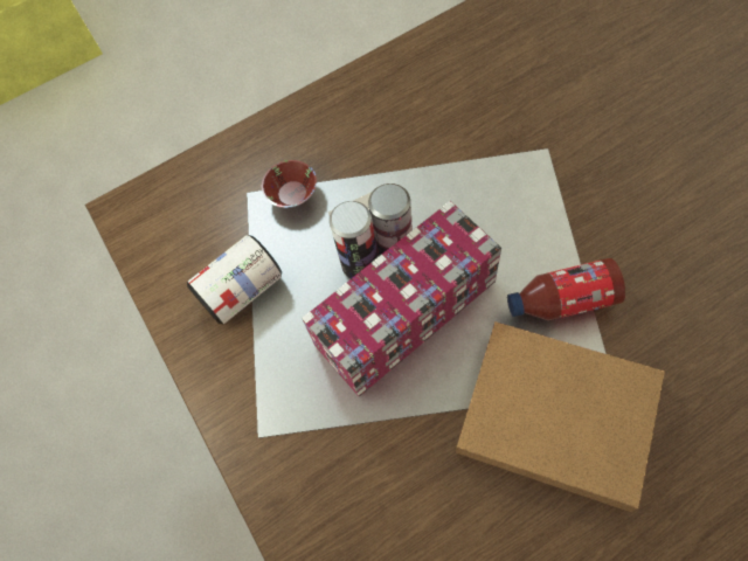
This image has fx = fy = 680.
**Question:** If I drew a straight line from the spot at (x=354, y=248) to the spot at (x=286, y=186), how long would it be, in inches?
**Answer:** 8.6 inches

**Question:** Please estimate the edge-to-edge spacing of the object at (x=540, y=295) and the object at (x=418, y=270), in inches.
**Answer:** 1.3 inches

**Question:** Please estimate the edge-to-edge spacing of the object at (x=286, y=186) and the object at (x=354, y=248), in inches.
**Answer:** 3.6 inches

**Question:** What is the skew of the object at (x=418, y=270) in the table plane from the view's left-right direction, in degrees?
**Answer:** 40 degrees

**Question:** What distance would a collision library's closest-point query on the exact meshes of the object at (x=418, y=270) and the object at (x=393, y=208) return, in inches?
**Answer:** 0.4 inches

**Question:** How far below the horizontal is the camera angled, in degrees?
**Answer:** 64 degrees

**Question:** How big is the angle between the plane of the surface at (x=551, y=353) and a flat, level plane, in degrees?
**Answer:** 0 degrees

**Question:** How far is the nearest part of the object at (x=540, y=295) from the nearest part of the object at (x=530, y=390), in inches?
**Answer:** 0.7 inches

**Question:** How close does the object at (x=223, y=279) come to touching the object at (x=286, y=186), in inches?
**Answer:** 2.5 inches

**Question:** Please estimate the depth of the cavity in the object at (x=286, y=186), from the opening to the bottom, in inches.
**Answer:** 1.0 inches

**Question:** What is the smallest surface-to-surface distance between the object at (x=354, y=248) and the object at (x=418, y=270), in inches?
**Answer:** 1.0 inches

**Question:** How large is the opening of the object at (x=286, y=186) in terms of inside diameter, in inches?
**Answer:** 3.0 inches

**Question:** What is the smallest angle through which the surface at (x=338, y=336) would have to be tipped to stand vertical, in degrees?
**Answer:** 90 degrees

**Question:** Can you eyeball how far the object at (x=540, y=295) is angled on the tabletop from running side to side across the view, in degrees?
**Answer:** 13 degrees

